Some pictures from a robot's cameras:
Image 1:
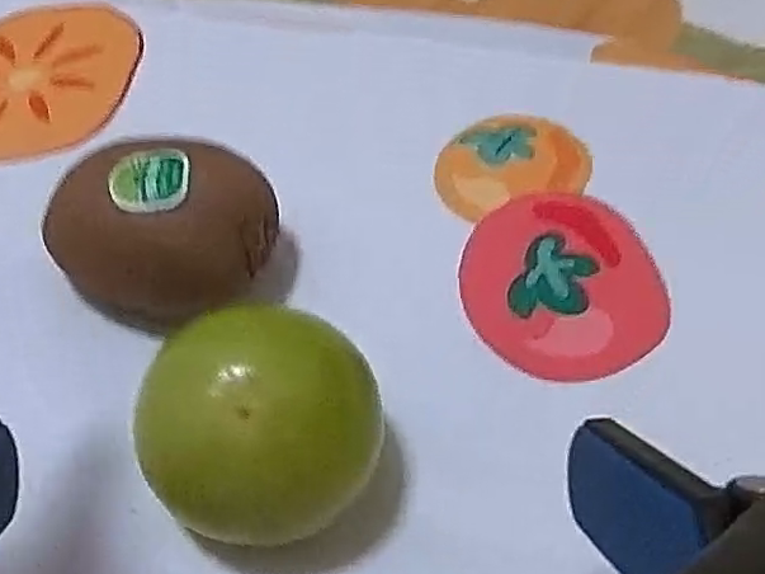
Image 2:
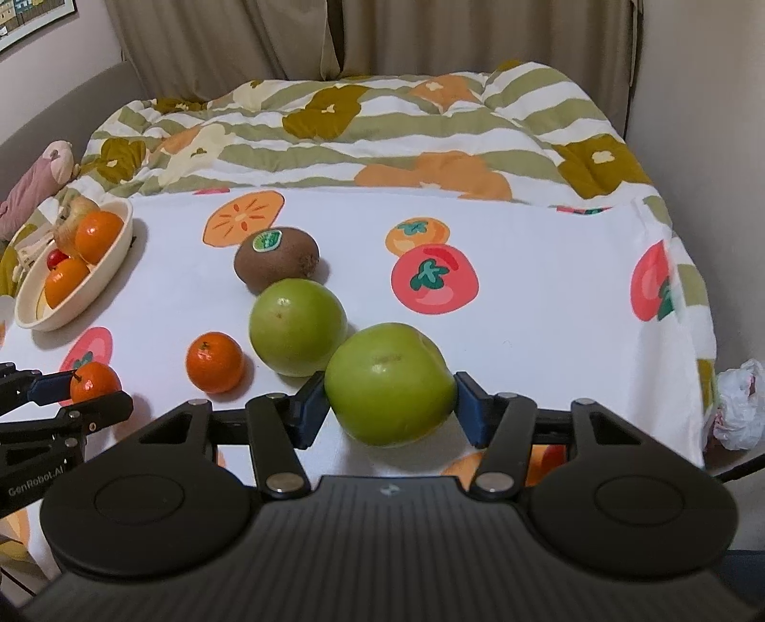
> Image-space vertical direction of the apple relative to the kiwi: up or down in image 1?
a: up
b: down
b
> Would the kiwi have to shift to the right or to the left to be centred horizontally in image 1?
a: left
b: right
b
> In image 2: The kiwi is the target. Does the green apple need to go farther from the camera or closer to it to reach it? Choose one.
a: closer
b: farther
b
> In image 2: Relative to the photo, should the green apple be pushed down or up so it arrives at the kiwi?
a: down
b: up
b
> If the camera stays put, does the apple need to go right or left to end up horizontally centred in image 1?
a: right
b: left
a
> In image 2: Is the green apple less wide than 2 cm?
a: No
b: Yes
a
